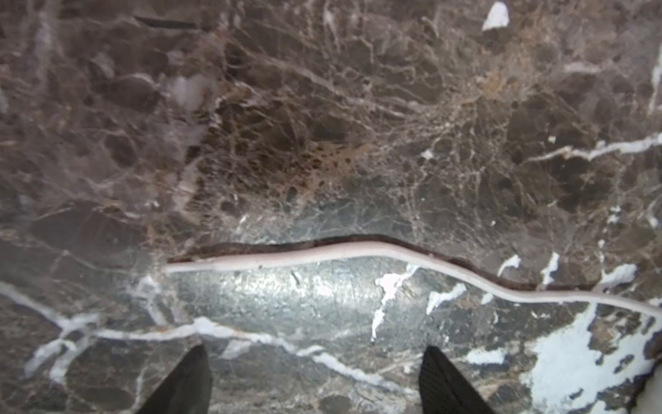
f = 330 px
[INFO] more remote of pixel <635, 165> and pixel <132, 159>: pixel <635, 165>
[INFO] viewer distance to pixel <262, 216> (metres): 0.122
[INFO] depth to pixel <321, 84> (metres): 0.111
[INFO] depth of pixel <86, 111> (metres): 0.095
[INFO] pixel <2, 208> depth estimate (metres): 0.099
